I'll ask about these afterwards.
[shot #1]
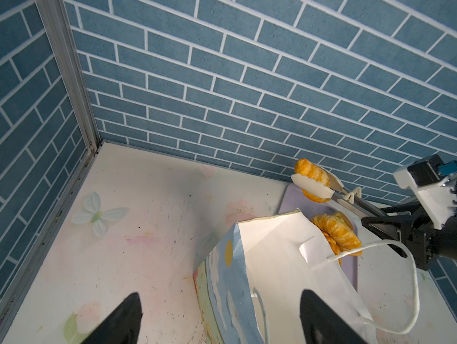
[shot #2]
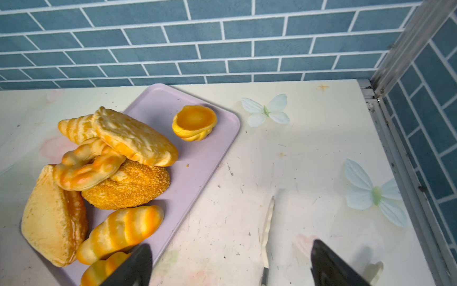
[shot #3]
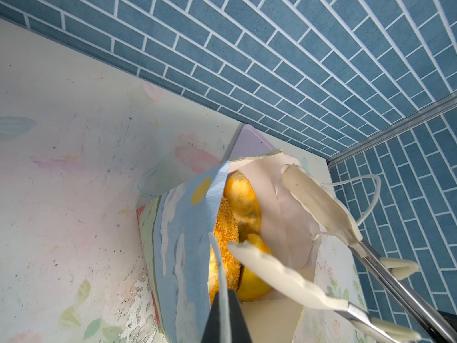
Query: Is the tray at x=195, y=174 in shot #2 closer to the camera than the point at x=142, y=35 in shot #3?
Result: Yes.
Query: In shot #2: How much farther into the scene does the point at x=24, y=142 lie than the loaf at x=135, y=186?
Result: 13.5 centimeters.
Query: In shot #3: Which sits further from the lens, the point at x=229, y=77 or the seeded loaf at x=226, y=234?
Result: The point at x=229, y=77.
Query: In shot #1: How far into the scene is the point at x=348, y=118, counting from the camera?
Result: 54.2 centimeters.
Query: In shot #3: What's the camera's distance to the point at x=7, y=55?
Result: 37.5 centimeters.
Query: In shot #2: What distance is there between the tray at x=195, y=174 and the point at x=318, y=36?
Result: 35.9 centimeters.
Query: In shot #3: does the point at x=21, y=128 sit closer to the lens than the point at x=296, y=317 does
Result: No.
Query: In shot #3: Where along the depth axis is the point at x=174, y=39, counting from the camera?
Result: 45.6 centimeters.
